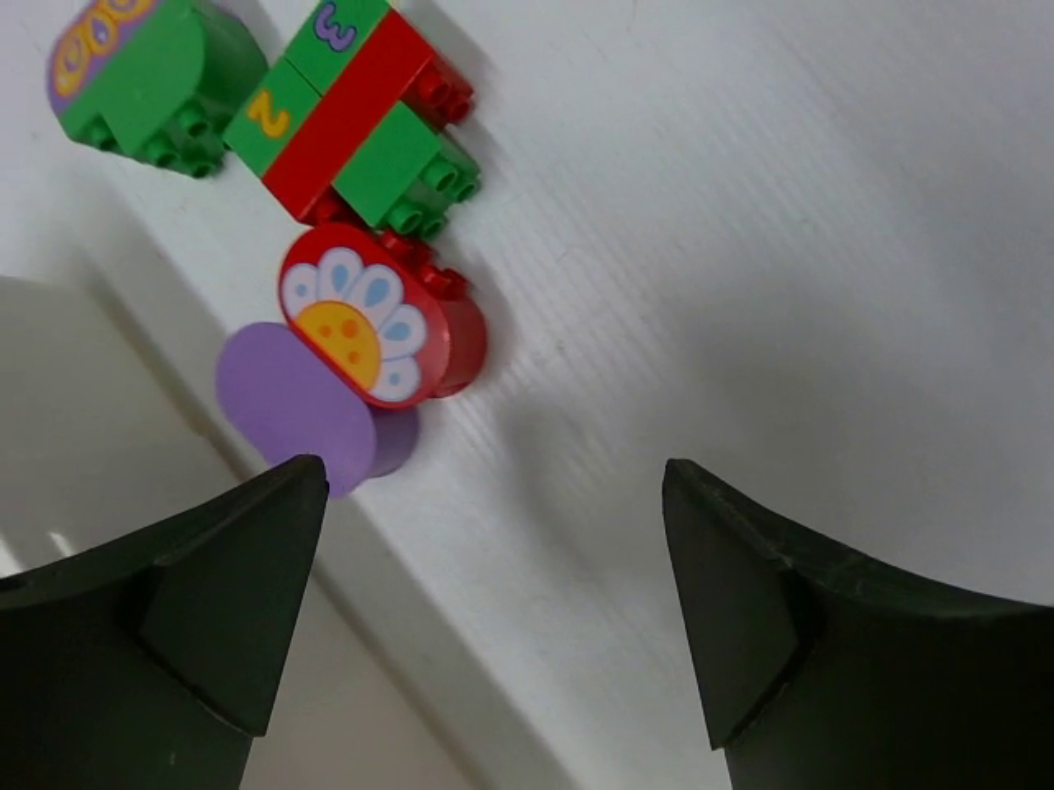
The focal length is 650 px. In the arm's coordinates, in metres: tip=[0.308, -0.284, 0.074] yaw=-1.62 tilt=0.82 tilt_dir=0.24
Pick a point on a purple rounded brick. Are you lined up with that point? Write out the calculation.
Purple rounded brick: at (280, 394)
Where the gripper would land if it went straight down: (558, 431)
Error right in the picture ≈ -0.082 m
Error up in the picture ≈ 0.014 m
Picture right, in the arm's axes = (cos(yaw), sin(yaw)) = (cos(-1.62), sin(-1.62)) = (-0.049, -0.999)
Picture up, in the arm's axes = (-sin(yaw), cos(yaw)) = (0.999, -0.049)
Move = error right · picture right + error up · picture up = -0.082 · (-0.049, -0.999) + 0.014 · (0.999, -0.049) = (0.018, 0.081) m
Target = tip + move = (0.308, -0.284) + (0.018, 0.081) = (0.326, -0.203) m
Length of the move = √(0.018² + 0.081²) = 0.083 m
Lined up (within 0.02 m)? 0.083 ≥ 0.02, so no
